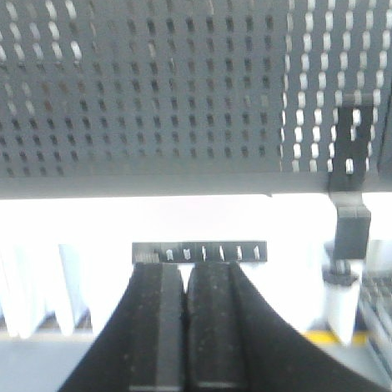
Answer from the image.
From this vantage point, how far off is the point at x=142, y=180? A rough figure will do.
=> 40 cm
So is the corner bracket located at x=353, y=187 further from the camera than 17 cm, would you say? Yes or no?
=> yes
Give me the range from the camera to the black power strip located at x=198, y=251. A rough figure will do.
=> 39 cm
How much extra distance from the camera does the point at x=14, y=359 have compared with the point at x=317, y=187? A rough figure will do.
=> 90 cm
